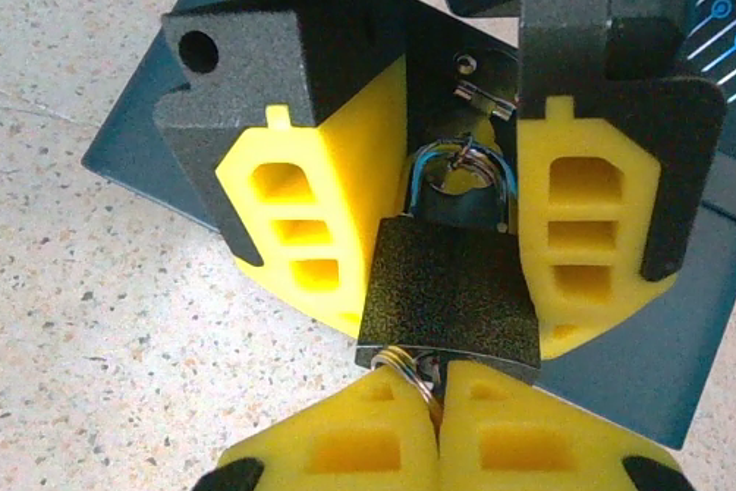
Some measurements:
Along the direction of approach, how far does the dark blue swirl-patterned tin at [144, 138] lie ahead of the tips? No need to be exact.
6 cm

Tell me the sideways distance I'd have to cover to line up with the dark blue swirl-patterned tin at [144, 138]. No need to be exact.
left: 7 cm

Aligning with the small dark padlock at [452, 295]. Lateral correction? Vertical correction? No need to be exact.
right: 0 cm, then up: 1 cm

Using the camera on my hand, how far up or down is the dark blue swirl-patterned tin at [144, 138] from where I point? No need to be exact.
up: 2 cm

